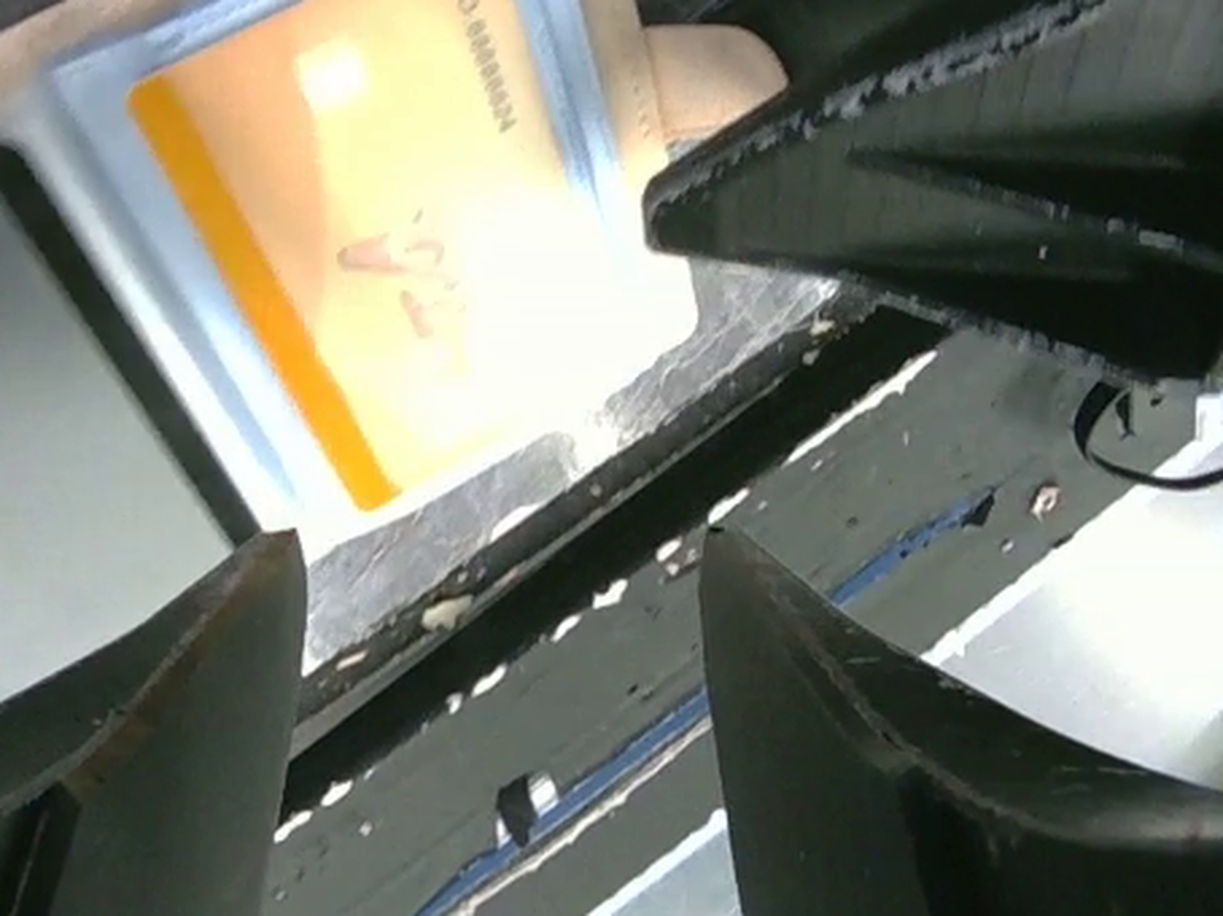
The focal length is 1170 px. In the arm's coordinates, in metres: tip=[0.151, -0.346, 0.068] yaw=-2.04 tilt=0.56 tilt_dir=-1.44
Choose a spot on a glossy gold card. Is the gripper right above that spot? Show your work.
Glossy gold card: pixel (351, 133)
Spot straight below the gripper: (361, 380)
Gap right in the image ≈ 0.001 m
Gap up in the image ≈ 0.041 m
Image right, in the arm's axes = (cos(yaw), sin(yaw)) = (cos(-2.04), sin(-2.04)) = (-0.452, -0.892)
Image up, in the arm's axes = (-sin(yaw), cos(yaw)) = (0.892, -0.452)
Move = gap right × image right + gap up × image up = 0.001 × (-0.452, -0.892) + 0.041 × (0.892, -0.452) = (0.036, -0.019) m
Target = tip + move = (0.151, -0.346) + (0.036, -0.019) = (0.187, -0.365) m
Distance to move = √(0.036² + (-0.019)²) = 0.041 m
Lined up (within 0.02 m)? 0.041 ≥ 0.02, so no
